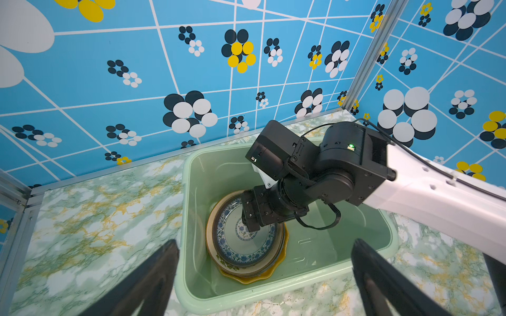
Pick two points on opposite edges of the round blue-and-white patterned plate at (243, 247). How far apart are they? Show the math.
Real span ≈ 14.5 cm
Edges: (216, 215), (266, 255)
Apparent span = √((266 - 216)² + (255 - 215)²) = 64 px
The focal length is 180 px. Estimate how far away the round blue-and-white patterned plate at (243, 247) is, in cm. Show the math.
Distance = focal length · real span / apparent span = 180 · 14.5 / 64 = 40.8 cm
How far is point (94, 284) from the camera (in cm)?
36.8
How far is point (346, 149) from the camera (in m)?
0.19
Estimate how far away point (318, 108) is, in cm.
87.6
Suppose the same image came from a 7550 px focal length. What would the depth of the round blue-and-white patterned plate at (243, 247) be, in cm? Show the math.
Distance = focal length · real span / apparent span = 7550 · 14.5 / 64 = 1710.5 cm
